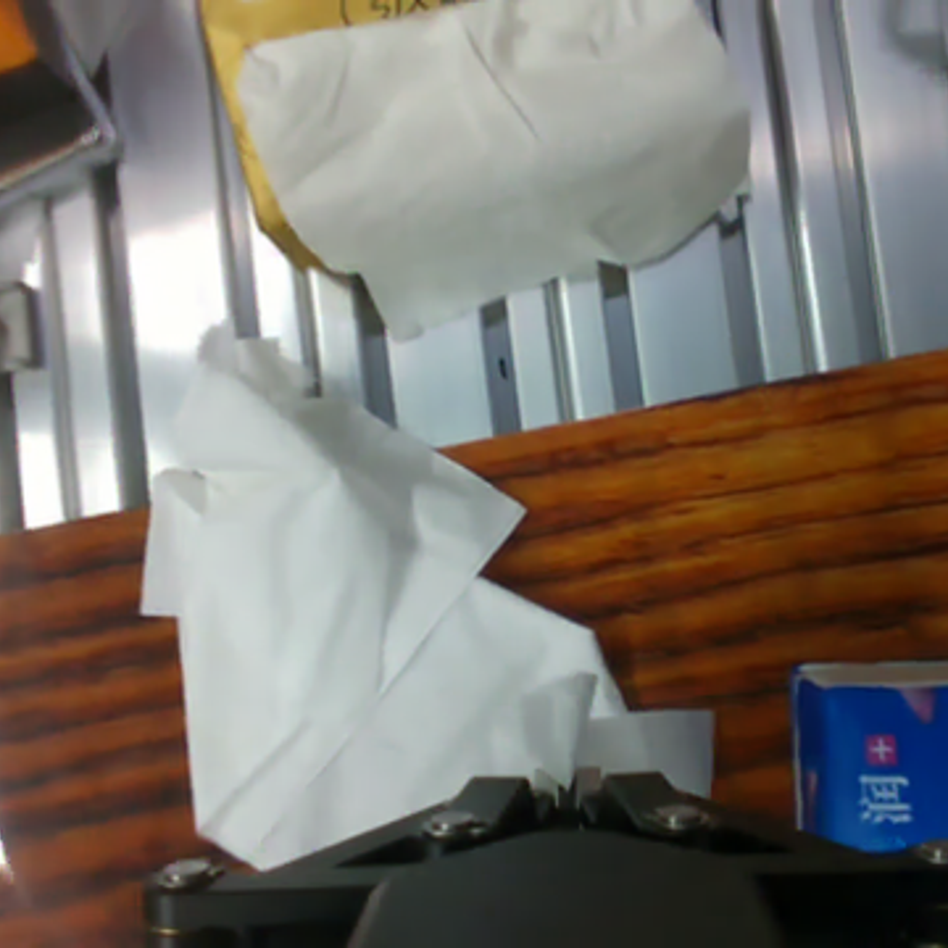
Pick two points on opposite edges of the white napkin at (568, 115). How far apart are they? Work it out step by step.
Actual span ~ 12.8 cm
Endpoints: (282, 208), (728, 64)
Span in pixels = sqrt((728 - 282)**2 + (208 - 64)**2) = 469 px
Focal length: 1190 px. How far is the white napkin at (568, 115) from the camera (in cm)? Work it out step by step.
Depth = focal length * actual span / span in pixels = 1190 * 12.8 / 469 = 32.5 cm
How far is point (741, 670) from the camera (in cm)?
36.9
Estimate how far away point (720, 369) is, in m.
0.38
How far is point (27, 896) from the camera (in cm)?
36.7
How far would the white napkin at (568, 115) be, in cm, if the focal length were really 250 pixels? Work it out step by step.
Depth = focal length * actual span / span in pixels = 250 * 12.8 / 469 = 6.8 cm
